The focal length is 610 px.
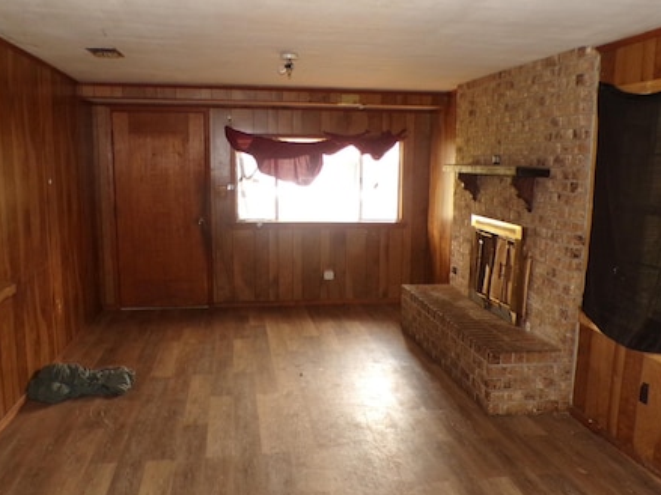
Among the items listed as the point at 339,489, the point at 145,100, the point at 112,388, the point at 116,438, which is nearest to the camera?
the point at 339,489

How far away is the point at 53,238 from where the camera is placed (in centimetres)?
476

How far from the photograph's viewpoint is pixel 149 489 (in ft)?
9.66

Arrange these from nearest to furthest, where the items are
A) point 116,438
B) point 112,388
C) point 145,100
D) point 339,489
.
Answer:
point 339,489 < point 116,438 < point 112,388 < point 145,100

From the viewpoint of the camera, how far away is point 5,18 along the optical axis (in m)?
3.16

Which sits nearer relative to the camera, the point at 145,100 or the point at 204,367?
the point at 204,367

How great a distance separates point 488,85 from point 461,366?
228 cm

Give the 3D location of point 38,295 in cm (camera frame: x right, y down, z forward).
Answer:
(-206, 34, 437)

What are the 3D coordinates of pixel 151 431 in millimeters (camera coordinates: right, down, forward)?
(-1041, 1070, 3575)

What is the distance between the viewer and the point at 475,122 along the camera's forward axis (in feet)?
17.2

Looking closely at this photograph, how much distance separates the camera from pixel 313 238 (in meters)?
6.52

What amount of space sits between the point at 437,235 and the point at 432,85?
1.59 metres

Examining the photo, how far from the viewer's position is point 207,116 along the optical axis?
20.4 feet

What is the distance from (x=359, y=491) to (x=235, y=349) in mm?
2355

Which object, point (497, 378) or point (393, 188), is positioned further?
point (393, 188)

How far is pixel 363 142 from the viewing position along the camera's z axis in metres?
6.37

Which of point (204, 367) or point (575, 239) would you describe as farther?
point (204, 367)

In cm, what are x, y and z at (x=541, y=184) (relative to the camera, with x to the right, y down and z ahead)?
(140, -42, 405)

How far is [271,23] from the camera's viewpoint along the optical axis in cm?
318

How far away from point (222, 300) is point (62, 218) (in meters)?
1.96

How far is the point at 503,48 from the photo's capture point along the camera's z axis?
376 cm

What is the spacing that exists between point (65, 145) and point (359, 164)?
9.51 ft

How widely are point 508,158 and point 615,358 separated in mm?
1762
